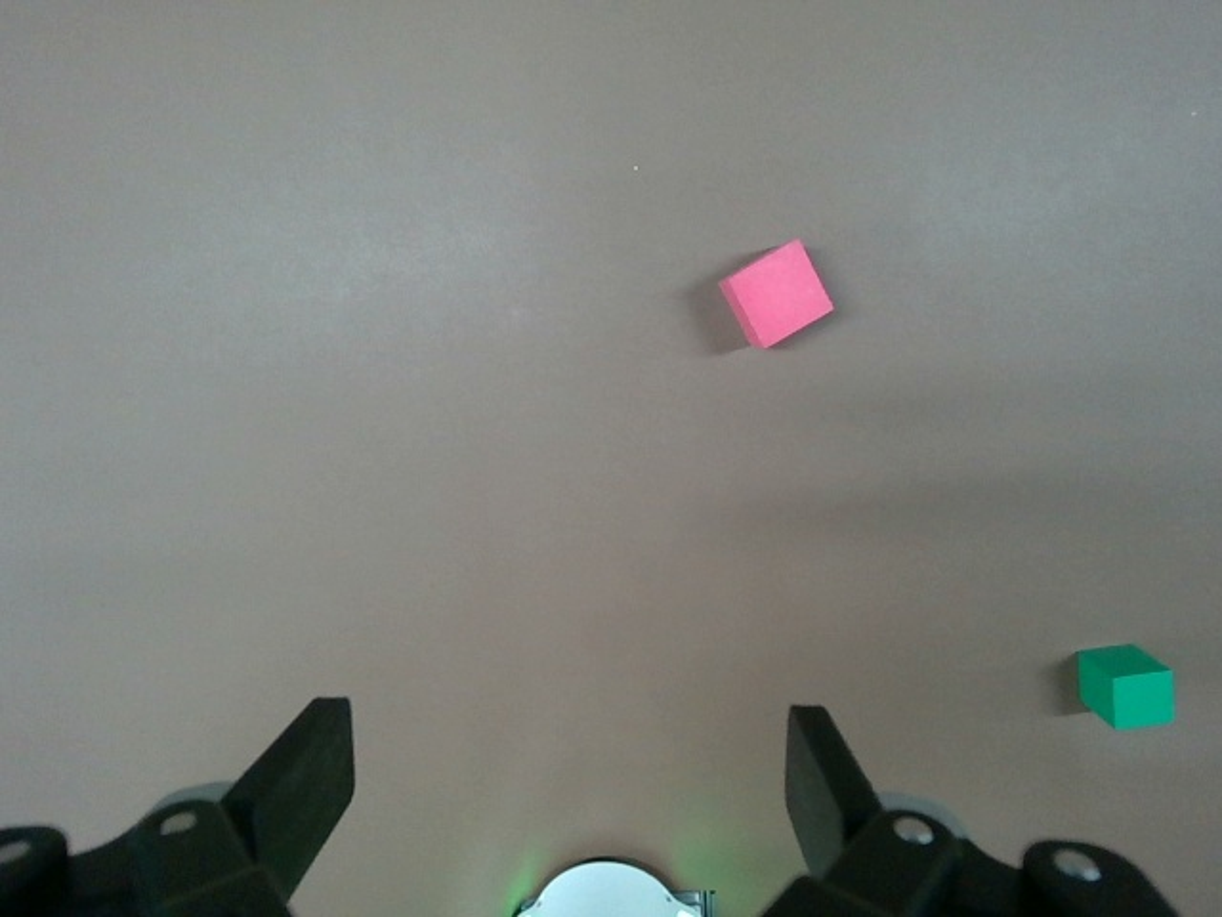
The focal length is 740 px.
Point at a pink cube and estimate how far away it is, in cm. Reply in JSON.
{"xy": [778, 295], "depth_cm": 55.0}
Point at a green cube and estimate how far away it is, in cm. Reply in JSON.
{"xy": [1127, 686], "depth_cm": 61.8}
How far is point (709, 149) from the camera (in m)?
0.583
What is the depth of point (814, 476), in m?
0.635
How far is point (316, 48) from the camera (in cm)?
57.3
